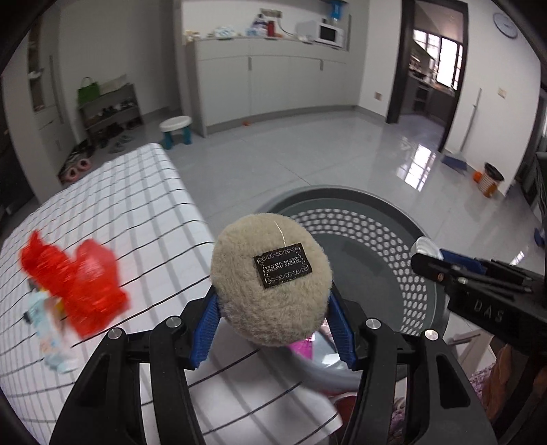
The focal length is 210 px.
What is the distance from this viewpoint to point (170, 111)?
7.621 feet

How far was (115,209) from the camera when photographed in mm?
292

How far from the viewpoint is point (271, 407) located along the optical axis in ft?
0.418

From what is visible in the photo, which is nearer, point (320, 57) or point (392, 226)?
point (392, 226)

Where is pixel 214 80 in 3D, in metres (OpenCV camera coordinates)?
(-0.441, -1.114, 1.236)

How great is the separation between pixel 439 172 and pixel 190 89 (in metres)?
2.251

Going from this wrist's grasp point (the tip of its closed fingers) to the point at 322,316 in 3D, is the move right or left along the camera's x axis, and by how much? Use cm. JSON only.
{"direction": "right", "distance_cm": 2.4}

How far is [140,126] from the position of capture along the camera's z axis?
6.640ft

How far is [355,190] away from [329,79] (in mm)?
2216

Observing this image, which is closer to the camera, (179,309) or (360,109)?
(179,309)

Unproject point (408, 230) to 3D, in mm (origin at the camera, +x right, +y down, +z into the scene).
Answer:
(197, 1, 261)

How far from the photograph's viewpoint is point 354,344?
2.56 inches

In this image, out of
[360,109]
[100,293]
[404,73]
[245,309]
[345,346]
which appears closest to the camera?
[345,346]

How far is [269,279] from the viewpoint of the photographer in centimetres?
9.3

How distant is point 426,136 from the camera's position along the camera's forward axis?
2.071 m

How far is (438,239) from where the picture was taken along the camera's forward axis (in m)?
0.845

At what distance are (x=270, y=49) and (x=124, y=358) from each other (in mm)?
1947

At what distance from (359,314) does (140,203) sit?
0.352m

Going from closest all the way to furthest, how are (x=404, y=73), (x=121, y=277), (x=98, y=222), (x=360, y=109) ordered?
(x=121, y=277) → (x=98, y=222) → (x=404, y=73) → (x=360, y=109)

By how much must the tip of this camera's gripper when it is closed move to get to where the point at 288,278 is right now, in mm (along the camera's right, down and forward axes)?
(7, -13, -37)

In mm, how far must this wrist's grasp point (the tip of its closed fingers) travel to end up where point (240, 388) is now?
104

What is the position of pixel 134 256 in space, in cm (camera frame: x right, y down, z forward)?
(-18.3, 3.6, 23.0)

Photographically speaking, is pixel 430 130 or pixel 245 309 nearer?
pixel 245 309

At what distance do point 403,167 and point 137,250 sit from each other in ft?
5.503

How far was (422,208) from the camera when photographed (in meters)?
1.007

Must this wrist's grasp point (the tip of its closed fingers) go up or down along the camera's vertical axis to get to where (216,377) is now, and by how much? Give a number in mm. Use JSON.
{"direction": "down", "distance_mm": 94}

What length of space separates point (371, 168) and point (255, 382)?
140.6 cm
